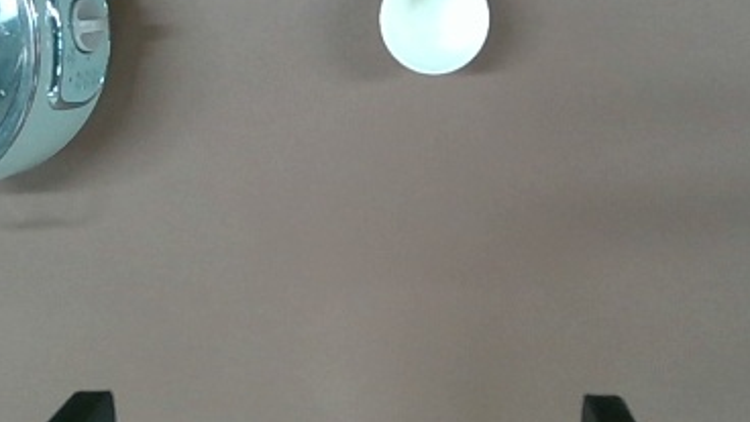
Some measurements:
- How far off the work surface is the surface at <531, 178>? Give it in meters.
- 0.000 meters
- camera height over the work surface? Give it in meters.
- 0.646 meters
